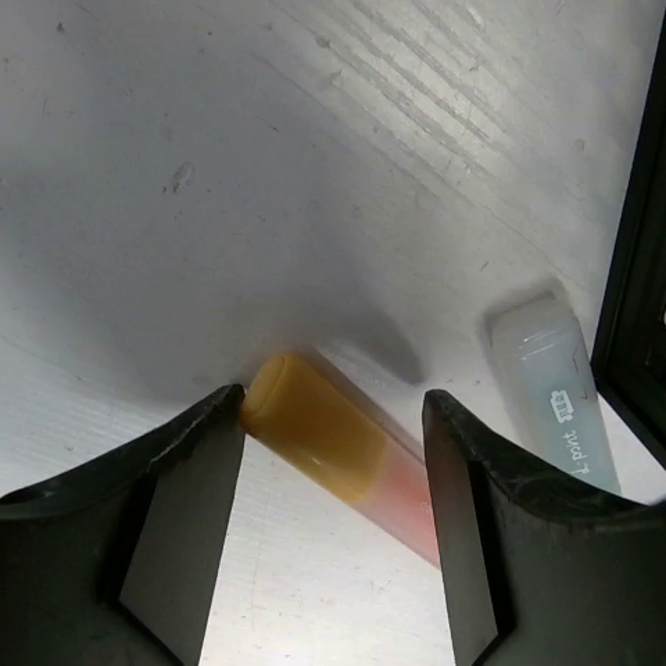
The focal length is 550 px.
Question: In image coordinates where x increases rightward, what sign, positive or negative, does the horizontal displacement from the green highlighter at (559, 403) to the orange highlighter at (336, 444) have?
Answer: negative

Question: In standard pixel coordinates, does the green highlighter at (559, 403) have a smaller x-coordinate than the orange highlighter at (336, 444)?
Answer: no

